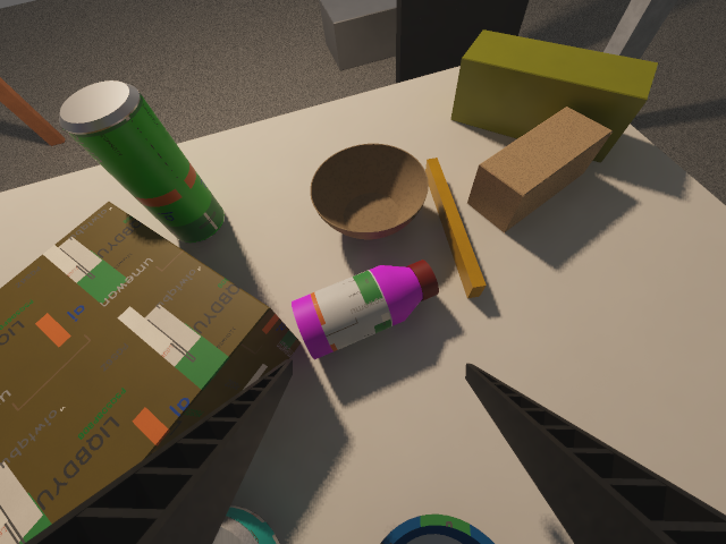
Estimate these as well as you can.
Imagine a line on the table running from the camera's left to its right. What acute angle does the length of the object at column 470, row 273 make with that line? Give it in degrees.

81

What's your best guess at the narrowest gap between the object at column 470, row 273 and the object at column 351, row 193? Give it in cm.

2.0

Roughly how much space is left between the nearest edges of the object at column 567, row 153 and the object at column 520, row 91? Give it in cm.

0.4

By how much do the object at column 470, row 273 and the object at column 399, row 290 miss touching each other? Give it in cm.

2.8

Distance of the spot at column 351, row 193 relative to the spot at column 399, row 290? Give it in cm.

13.6

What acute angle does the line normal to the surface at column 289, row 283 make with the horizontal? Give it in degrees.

90

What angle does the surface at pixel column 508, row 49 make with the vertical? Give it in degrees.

90

